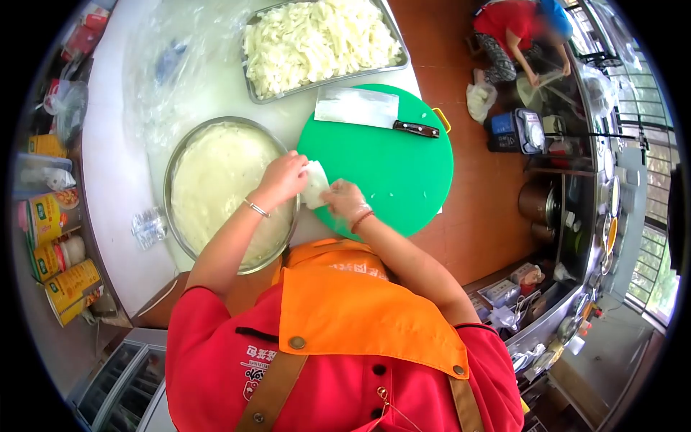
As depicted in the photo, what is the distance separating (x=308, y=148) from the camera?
1.664 feet

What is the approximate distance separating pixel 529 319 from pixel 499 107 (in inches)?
60.31

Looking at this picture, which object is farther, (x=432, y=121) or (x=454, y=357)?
(x=432, y=121)

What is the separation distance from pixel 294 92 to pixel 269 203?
0.307 meters

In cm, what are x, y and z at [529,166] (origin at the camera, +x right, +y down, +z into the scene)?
(164.6, -47.4, 145.4)

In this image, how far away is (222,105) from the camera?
48.5 cm

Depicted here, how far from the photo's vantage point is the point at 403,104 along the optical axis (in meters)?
0.506

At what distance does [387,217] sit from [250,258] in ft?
1.254

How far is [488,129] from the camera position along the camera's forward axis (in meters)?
1.252

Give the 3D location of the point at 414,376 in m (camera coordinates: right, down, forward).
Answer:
(0.064, 0.151, 0.164)

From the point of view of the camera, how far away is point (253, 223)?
1.227 feet

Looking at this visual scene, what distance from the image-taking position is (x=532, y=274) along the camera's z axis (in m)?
1.251

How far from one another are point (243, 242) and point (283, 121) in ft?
1.118

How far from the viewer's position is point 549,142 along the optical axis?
1.212m

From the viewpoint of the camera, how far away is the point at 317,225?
590 mm

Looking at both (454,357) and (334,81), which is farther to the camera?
(334,81)

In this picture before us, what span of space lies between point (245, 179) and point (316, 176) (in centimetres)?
18.6

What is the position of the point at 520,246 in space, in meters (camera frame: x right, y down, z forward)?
(1.459, 0.237, 1.442)

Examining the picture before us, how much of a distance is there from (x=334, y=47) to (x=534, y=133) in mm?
1304

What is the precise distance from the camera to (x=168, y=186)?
0.479 meters
